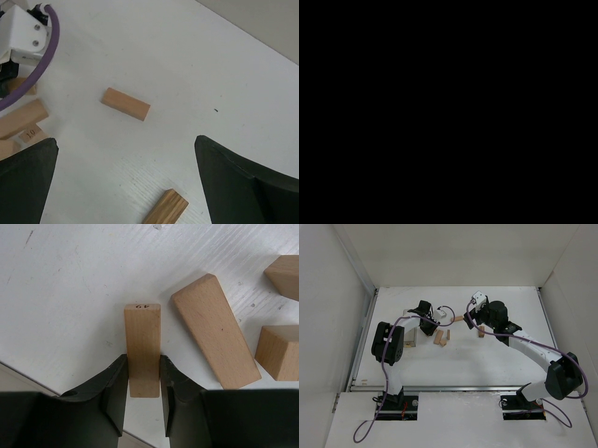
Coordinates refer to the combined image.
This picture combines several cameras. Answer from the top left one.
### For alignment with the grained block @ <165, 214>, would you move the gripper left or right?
Right.

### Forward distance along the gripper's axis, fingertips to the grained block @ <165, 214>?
1.5 centimetres.

